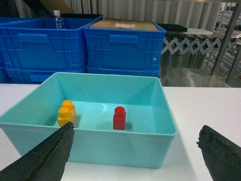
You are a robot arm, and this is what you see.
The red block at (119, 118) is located twenty-six centimetres from the end effector's fingertips.
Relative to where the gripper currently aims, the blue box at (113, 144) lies three centimetres left and fourteen centimetres down.
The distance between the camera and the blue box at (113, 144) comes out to twenty-six centimetres.
